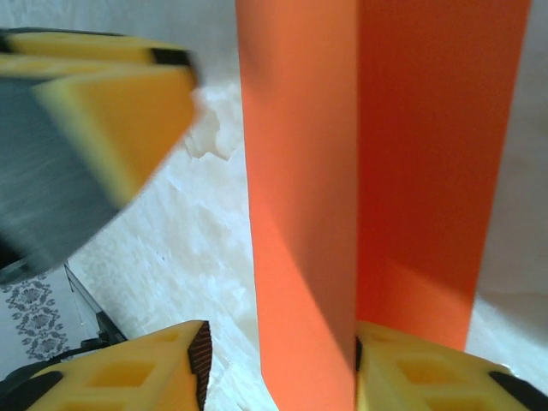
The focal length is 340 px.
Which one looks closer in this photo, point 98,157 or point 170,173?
point 98,157

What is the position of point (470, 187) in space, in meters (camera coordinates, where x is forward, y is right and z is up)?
(0.089, 0.052, 0.006)

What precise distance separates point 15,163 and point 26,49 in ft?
0.197

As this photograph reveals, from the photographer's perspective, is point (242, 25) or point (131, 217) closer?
point (242, 25)

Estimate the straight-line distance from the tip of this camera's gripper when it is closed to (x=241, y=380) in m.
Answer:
0.157

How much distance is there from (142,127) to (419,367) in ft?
0.288

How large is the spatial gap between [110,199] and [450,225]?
9.4 centimetres

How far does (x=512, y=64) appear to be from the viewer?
7.6 centimetres

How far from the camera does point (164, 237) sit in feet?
0.827

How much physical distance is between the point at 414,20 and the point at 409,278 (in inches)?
2.93

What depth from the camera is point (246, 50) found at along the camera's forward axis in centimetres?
13.0

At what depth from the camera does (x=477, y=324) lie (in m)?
0.099

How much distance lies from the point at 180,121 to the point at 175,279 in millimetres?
186

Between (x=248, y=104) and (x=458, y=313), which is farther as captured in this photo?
(x=248, y=104)

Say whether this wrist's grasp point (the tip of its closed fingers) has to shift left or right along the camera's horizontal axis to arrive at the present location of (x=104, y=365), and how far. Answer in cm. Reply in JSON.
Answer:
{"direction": "left", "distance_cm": 3.5}

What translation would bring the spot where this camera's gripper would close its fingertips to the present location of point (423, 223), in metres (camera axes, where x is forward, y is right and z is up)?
(0.007, 0.044, 0.031)

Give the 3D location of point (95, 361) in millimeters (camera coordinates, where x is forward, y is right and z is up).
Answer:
(68, -37, -31)

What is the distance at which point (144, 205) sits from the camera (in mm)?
264

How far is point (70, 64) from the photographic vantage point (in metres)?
0.088

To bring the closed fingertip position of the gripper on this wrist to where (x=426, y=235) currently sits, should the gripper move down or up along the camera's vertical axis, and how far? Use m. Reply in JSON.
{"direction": "up", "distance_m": 0.028}

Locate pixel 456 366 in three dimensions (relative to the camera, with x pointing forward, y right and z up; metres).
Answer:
(0.065, 0.036, -0.031)

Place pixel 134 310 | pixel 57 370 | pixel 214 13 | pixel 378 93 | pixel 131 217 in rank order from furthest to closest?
1. pixel 134 310
2. pixel 131 217
3. pixel 214 13
4. pixel 378 93
5. pixel 57 370

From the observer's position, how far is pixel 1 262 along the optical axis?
95 mm

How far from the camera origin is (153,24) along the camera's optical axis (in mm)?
182

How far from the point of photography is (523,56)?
7.4cm

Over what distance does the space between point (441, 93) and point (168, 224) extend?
0.655 ft

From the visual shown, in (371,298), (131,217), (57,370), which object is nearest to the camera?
(57,370)
